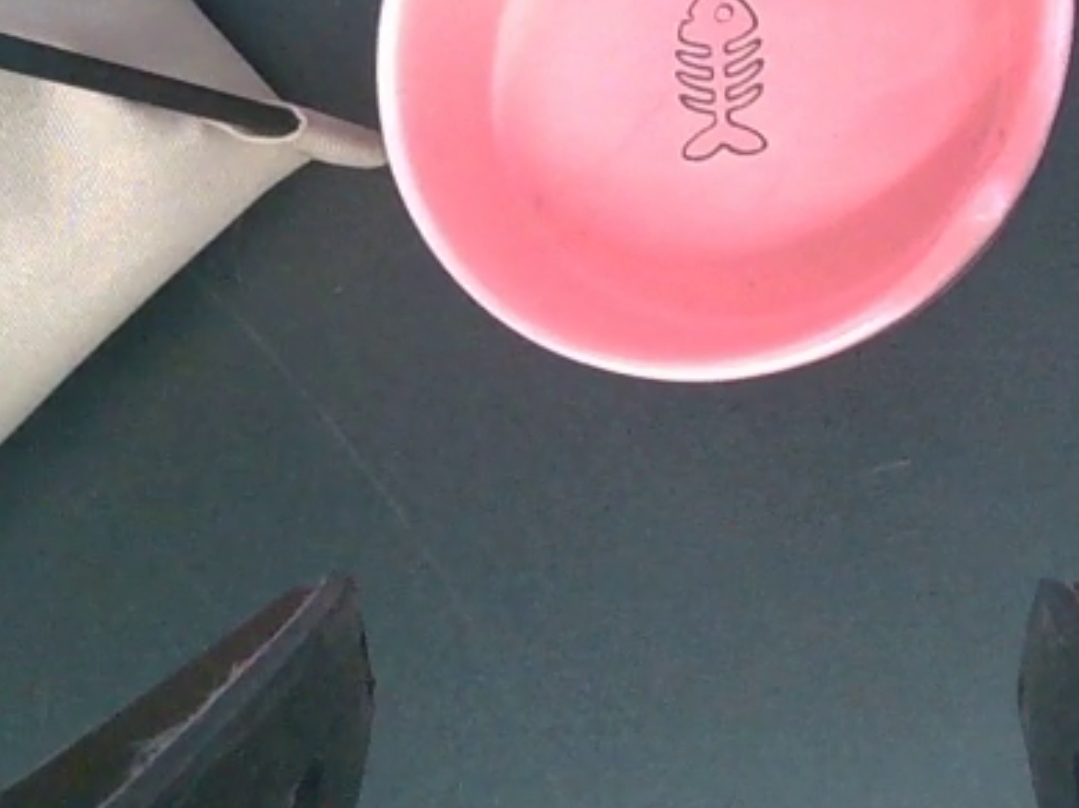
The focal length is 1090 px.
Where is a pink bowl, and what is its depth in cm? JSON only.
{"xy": [726, 12], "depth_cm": 21.9}
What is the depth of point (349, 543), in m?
0.249
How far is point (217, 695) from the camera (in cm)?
7.4
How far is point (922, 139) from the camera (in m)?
0.204
